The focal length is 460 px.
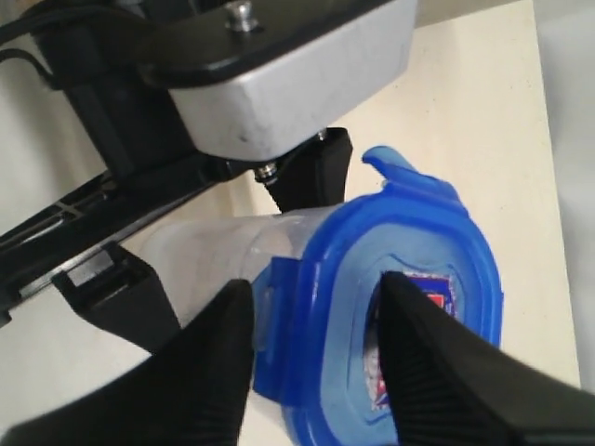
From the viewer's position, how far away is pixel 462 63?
344mm

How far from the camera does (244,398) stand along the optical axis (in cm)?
10.8

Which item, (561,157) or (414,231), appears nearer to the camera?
(414,231)

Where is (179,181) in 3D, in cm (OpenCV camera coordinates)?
(-3.1, -0.6, 12.1)

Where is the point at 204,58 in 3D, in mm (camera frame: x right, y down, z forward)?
(-16, -25, 79)

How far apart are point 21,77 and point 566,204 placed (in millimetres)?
446

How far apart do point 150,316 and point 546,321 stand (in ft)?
1.369

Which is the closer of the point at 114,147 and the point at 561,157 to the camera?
the point at 114,147

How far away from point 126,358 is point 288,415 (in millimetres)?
169

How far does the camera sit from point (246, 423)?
0.293 metres

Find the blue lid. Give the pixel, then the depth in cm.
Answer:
(409, 242), 12.6 cm

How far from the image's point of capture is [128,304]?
0.135 metres

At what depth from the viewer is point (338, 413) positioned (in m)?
0.111

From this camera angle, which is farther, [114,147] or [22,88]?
[22,88]

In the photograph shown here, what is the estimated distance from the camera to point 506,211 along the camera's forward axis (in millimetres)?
393

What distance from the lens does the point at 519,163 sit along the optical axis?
39.5 centimetres

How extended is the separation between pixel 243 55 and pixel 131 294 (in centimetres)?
8.6

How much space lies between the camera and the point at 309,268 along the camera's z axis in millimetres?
108
